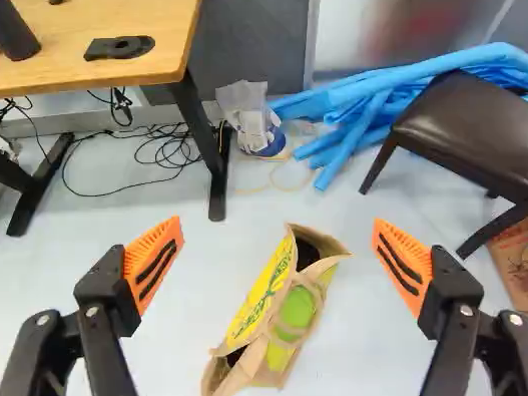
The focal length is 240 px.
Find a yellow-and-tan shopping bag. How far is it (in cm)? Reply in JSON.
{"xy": [264, 302], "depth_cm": 64.8}
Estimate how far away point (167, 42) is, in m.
0.502
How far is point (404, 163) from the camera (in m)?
1.178
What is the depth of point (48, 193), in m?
1.146
